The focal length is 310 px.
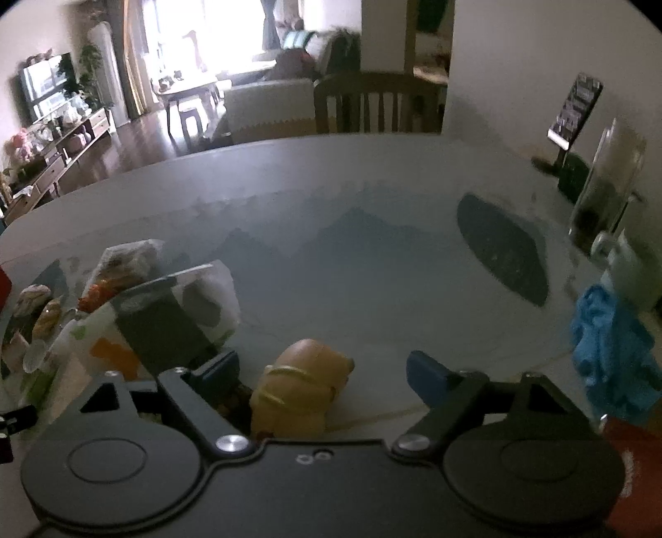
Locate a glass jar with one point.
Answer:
(608, 190)

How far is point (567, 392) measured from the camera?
0.184m

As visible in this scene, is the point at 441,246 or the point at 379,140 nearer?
the point at 441,246

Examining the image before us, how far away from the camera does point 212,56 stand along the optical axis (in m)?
3.277

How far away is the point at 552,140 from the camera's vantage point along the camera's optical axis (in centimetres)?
42.0

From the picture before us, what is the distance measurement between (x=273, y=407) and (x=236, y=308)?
0.086 meters

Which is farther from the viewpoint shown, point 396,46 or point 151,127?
point 151,127

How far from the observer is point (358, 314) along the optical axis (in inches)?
9.76

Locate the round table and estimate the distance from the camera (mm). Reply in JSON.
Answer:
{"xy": [331, 198], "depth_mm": 360}

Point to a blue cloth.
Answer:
(612,352)

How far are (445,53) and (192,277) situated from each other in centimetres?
509.3

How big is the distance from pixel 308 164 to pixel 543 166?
0.441m

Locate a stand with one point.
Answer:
[572, 111]

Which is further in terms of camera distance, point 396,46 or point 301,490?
point 396,46

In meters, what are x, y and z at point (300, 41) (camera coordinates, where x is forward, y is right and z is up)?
(2.231, -0.247, 2.279)

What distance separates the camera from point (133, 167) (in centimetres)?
223.9

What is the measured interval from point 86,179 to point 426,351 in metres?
3.332

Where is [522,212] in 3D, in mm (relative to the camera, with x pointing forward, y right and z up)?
(345, 263, 95)

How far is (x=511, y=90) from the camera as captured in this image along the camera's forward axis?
0.564 metres

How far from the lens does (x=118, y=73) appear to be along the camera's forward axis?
2856 mm

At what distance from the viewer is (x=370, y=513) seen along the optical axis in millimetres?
42
